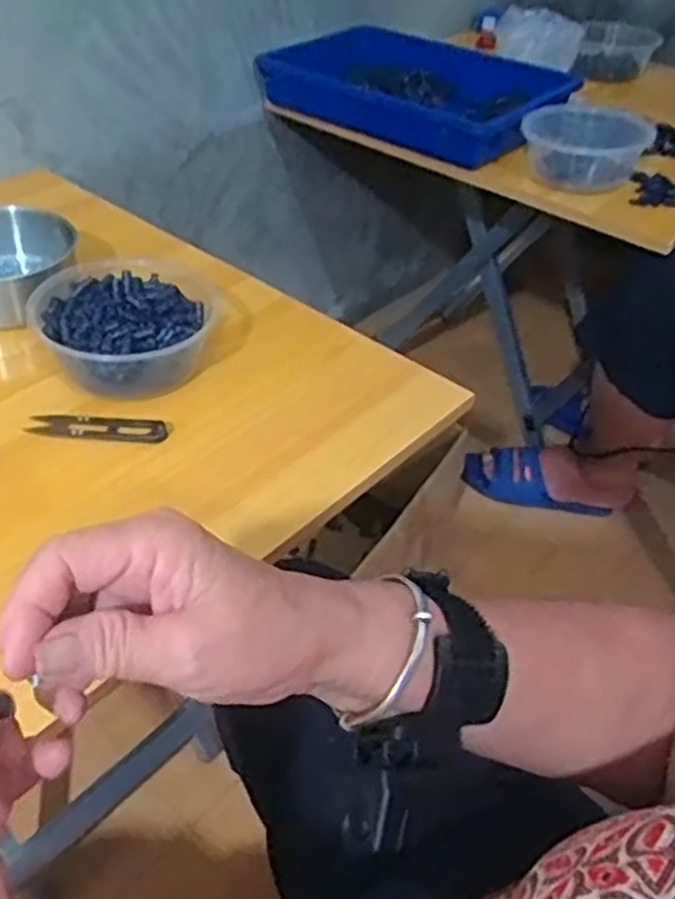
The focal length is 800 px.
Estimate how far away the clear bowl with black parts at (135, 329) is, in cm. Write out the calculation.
Edges: (26, 313), (220, 313)
Physical size ≈ 15.2 cm
Size in pixels = 220 - 26 = 194 px
Depth = focal length * physical size / size in pixels = 800 * 15.2 / 194 = 62.7 cm
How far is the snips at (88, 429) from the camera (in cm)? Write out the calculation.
Edges: (28, 426), (170, 434)
Physical size ≈ 10.2 cm
Size in pixels = sqrt((170 - 28)^2 + (434 - 426)^2) = 142 px
Depth = focal length * physical size / size in pixels = 800 * 10.2 / 142 = 57.5 cm
